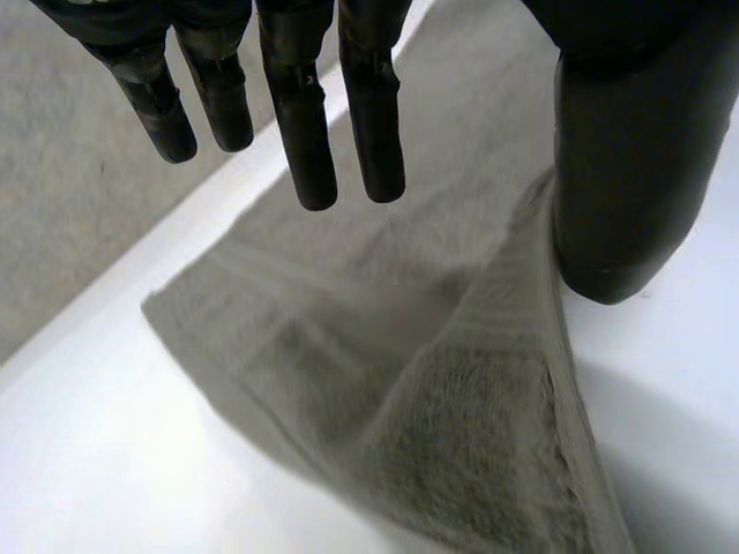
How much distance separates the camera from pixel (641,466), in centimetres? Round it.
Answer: Roughly 15 centimetres.
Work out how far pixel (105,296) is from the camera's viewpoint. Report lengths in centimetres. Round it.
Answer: Roughly 53 centimetres.
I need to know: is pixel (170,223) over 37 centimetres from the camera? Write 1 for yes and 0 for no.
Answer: 1
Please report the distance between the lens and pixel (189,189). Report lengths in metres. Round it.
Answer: Roughly 0.66 metres.
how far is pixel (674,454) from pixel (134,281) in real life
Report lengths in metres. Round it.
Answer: Roughly 0.51 metres.
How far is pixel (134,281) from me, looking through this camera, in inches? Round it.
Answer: Roughly 20 inches.
